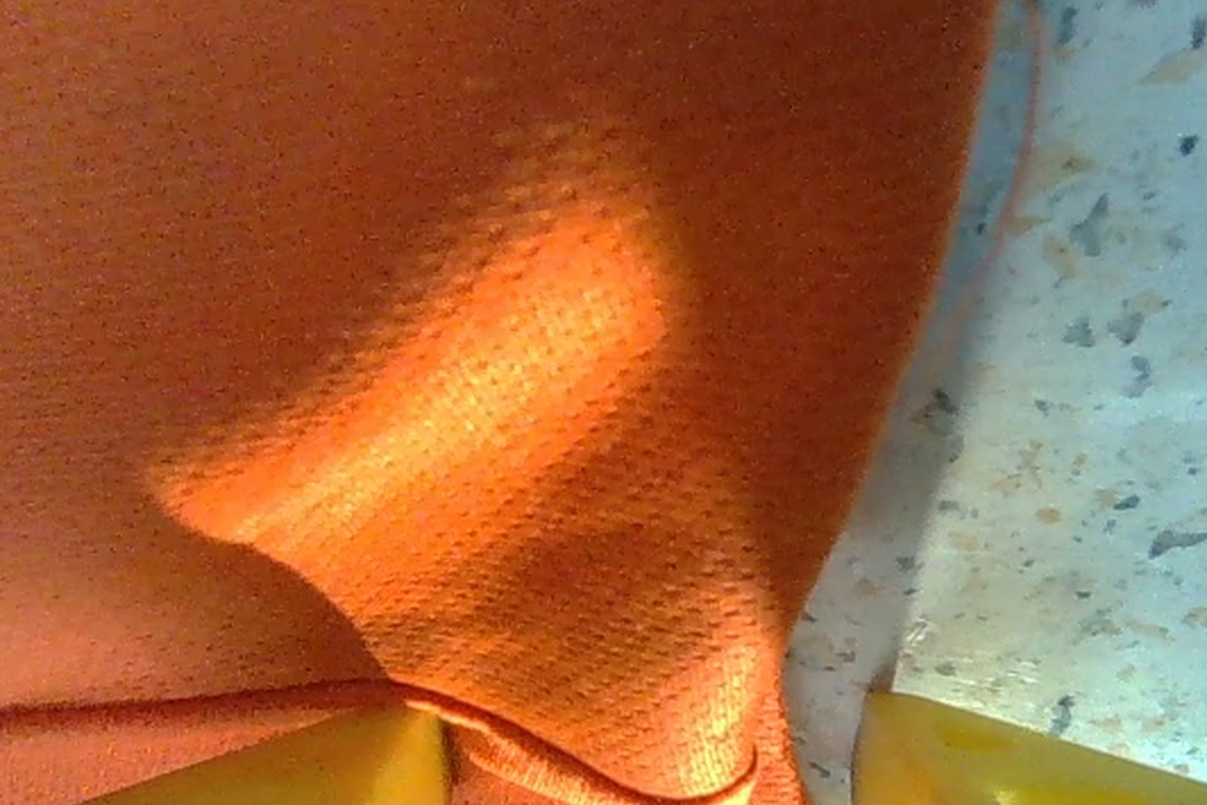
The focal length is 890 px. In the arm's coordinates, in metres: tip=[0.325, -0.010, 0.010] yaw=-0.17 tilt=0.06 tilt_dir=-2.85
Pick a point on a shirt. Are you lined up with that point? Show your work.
Shirt: pixel (475, 198)
Where the gripper would land: (649, 740)
Error right in the image ≈ -0.011 m
Error up in the image ≈ 0.058 m
Image right, in the arm's axes = (cos(yaw), sin(yaw)) = (cos(-0.17), sin(-0.17)) = (0.986, -0.169)
Image up, in the arm's axes = (-sin(yaw), cos(yaw)) = (0.169, 0.986)
Move = error right × image right + error up × image up = -0.011 × (0.986, -0.169) + 0.058 × (0.169, 0.986) = (-0.001, 0.059) m
New position = tip + move = (0.325, -0.010) + (-0.001, 0.059) = (0.324, 0.049) m
Length of the move = √((-0.001)² + 0.059²) = 0.059 m
Lined up (within 0.02 m)? 0.059 ≥ 0.02, so no
